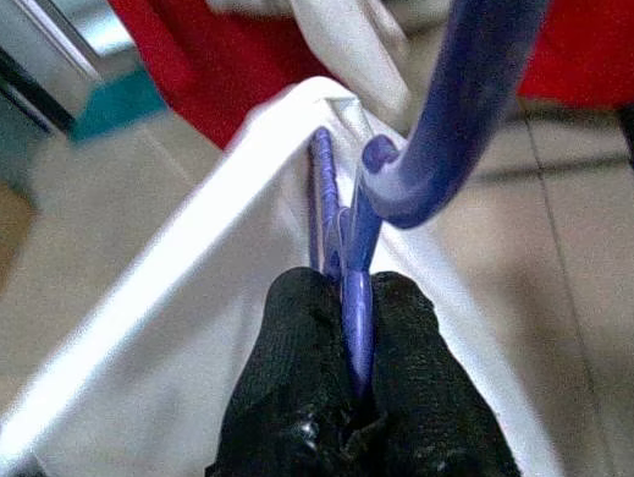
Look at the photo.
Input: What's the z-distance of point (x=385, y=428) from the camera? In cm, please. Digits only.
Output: 6.2
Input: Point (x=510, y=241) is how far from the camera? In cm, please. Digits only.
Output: 88.7
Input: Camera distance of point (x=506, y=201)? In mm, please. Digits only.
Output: 928
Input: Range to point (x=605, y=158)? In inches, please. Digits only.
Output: 35.3
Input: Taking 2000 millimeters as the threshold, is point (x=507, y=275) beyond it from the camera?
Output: No
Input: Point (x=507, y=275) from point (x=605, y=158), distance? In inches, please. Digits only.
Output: 11.2
